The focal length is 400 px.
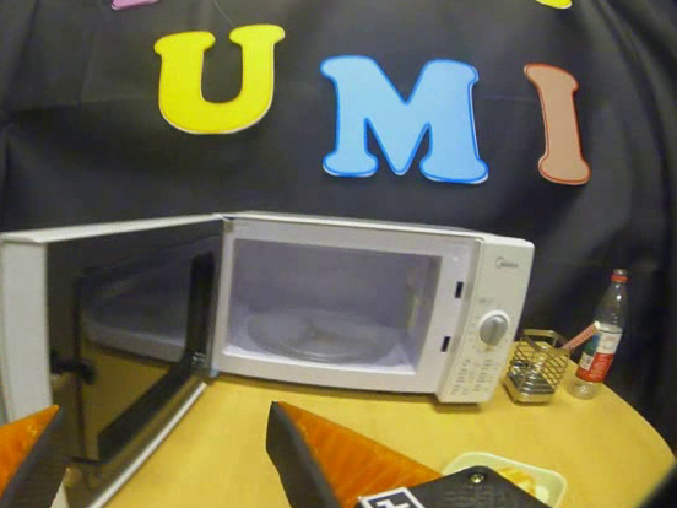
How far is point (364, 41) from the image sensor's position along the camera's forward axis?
778 mm

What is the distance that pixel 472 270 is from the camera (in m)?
0.448

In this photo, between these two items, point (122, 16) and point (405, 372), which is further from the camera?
point (122, 16)

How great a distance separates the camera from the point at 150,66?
2.596ft

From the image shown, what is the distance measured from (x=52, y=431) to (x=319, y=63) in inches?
34.37

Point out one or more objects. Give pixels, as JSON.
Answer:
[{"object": "white microwave", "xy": [357, 306]}, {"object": "small wire basket", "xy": [536, 367]}, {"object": "glass turntable", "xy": [314, 336]}, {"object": "red label", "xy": [595, 368]}]

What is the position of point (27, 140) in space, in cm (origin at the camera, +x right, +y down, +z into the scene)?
(-77.4, -35.9, 77.3)

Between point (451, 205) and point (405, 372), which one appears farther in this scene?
point (451, 205)

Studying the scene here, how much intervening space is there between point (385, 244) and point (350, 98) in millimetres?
488

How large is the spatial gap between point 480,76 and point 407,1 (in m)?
0.263

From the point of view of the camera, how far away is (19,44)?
2.414 feet

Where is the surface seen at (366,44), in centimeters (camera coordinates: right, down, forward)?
(10.7, -50.9, 77.9)

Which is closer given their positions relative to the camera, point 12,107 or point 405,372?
point 405,372

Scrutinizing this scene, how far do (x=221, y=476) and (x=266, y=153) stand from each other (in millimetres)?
683

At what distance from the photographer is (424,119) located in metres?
0.774

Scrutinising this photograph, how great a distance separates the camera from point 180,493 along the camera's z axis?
0.251 m

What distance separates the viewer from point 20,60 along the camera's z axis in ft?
2.490

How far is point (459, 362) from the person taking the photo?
0.456 m
